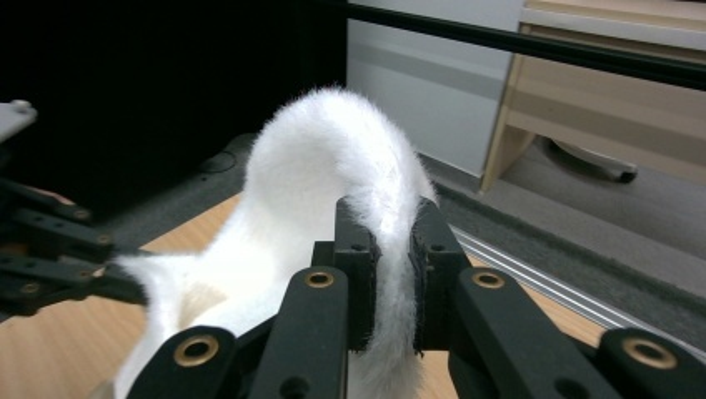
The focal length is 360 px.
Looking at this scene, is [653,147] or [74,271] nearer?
[74,271]

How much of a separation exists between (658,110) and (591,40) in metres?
0.273

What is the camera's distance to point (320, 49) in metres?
1.410

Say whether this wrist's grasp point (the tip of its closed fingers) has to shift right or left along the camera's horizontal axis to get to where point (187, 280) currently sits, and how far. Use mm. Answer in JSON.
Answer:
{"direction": "left", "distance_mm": 99}

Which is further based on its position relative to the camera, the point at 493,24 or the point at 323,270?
the point at 493,24

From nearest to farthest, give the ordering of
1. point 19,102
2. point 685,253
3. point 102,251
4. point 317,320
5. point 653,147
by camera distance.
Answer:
1. point 317,320
2. point 19,102
3. point 102,251
4. point 653,147
5. point 685,253

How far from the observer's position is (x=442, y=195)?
4.958ft

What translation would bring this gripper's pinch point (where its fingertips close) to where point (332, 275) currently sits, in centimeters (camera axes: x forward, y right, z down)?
(-4.1, -1.3, 0.8)

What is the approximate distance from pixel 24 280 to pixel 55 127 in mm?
1176

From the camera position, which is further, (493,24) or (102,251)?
(493,24)

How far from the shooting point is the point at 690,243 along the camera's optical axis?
4.183ft

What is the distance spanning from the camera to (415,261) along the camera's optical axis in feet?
0.285

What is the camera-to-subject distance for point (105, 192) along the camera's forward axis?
4.255ft

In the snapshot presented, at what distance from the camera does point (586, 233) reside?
132.3cm

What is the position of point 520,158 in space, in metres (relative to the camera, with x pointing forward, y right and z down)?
(1.715, 0.798, -0.192)

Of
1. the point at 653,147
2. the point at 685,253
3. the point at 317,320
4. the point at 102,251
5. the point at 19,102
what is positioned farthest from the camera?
the point at 685,253

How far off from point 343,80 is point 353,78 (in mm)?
242

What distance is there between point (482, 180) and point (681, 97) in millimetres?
662

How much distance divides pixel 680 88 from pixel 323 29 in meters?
1.105

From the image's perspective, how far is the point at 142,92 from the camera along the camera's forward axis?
1.232 metres

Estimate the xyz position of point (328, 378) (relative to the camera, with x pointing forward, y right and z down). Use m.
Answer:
(0.047, -0.003, 0.023)

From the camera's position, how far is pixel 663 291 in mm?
1126

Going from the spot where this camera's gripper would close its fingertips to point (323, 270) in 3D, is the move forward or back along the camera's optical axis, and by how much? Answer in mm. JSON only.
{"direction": "back", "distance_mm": 39}

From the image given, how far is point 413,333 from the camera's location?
0.084 meters

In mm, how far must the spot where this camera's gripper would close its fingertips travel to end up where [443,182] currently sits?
1513

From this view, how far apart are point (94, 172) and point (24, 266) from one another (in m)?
1.276

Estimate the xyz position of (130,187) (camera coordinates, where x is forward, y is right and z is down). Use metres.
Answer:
(1.369, -0.843, -0.046)
